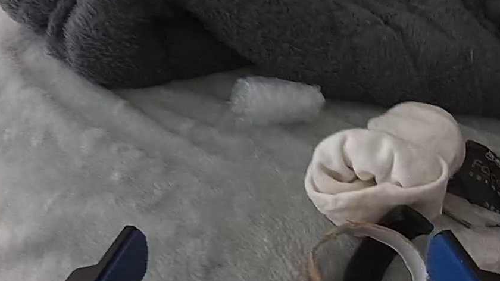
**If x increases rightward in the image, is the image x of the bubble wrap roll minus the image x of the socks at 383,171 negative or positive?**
negative

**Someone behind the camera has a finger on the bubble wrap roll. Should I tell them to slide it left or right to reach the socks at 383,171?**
right

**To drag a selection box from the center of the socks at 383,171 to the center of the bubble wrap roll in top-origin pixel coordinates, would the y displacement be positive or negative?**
negative

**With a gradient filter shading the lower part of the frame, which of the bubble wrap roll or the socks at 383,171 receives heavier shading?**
the socks

